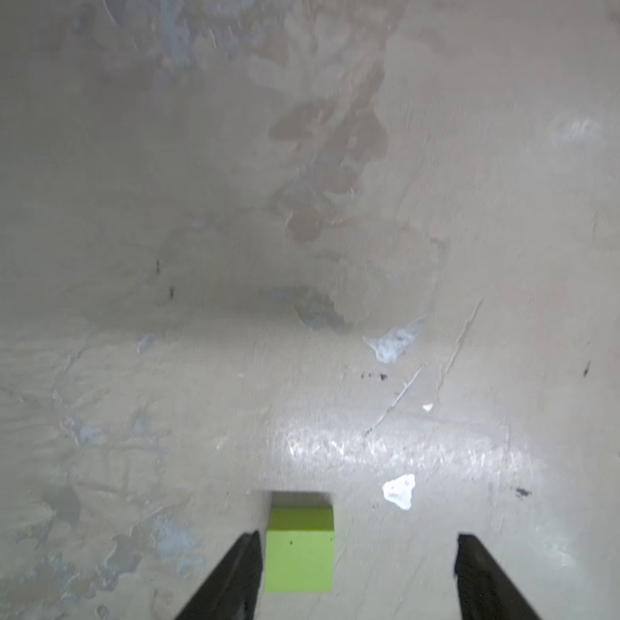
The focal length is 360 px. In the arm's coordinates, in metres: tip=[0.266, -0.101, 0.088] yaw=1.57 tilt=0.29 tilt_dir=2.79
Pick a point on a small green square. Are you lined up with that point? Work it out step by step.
Small green square: at (299, 556)
Spot straight below the gripper: (339, 396)
Offset right in the image: about -0.020 m
Offset up in the image: about -0.064 m
Image right, in the arm's axes = (cos(yaw), sin(yaw)) = (cos(1.57), sin(1.57)) = (0.001, 1.000)
Image up, in the arm's axes = (-sin(yaw), cos(yaw)) = (-1.000, 0.001)
Move = offset right * image right + offset up * image up = -0.020 * (0.001, 1.000) + (-0.064) * (-1.000, 0.001) = (0.064, -0.020) m
Target = tip + move = (0.266, -0.101) + (0.064, -0.020) = (0.330, -0.121) m
Length of the move = sqrt(0.064^2 + (-0.020)^2) = 0.067 m
Lined up (within 0.02 m)? 0.067 >= 0.02, so no
